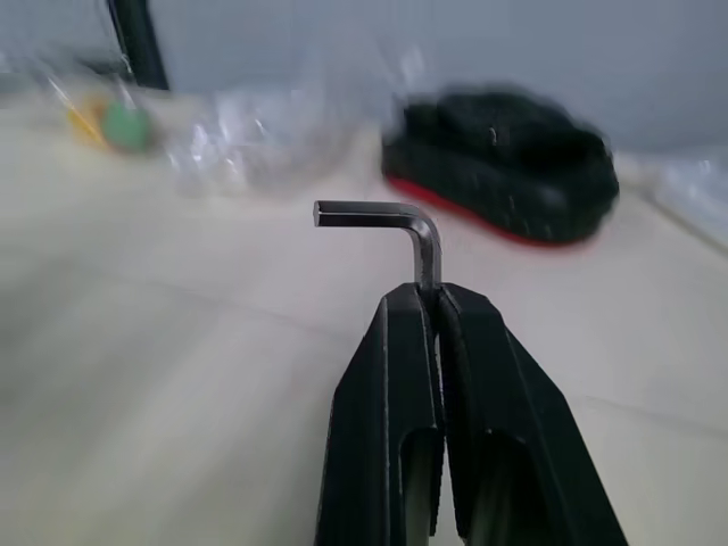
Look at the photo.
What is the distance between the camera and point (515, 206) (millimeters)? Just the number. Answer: 352
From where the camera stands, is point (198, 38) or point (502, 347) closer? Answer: point (502, 347)
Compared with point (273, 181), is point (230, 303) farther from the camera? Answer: No
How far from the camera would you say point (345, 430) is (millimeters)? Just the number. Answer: 59
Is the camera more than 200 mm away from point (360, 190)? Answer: Yes
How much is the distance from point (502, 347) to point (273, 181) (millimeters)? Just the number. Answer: 375
